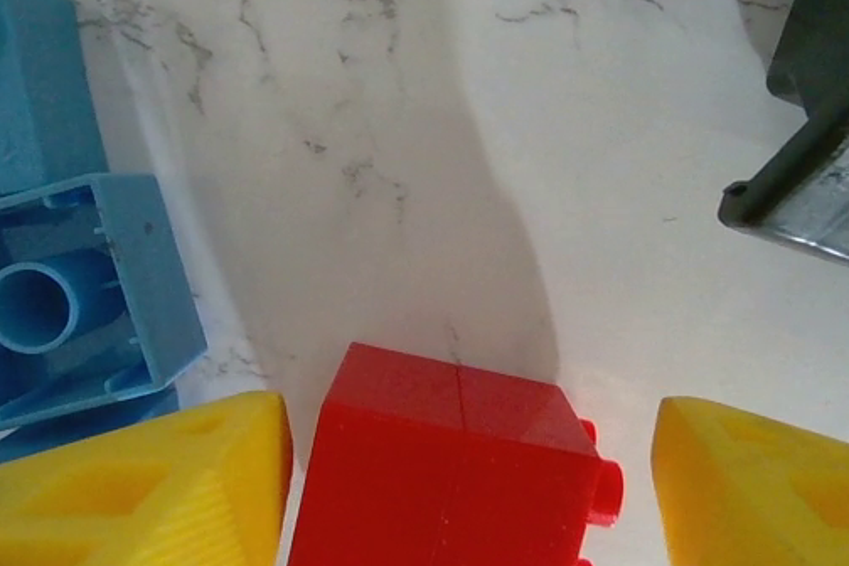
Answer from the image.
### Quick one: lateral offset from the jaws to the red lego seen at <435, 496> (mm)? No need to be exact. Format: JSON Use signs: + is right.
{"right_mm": -5}

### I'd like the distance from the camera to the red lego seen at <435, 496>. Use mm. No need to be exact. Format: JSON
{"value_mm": 87}

